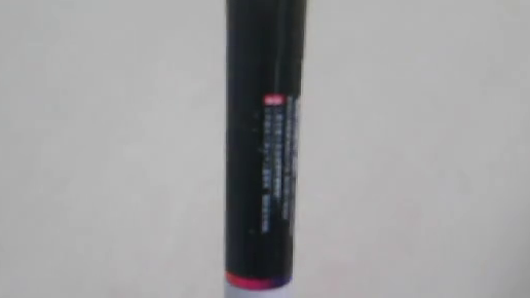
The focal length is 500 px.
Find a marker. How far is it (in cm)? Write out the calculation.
Location: (261, 150)
Endpoints: (225, 243), (293, 243)
Span in the image = 293 - 225 = 68 px
True span: about 1.3 cm
Depth = focal length * true span / span in the image = 500 * 1.3 / 68 = 9.6 cm
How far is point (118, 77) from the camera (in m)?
0.236
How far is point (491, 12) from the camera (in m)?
0.194
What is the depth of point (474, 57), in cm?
19.7
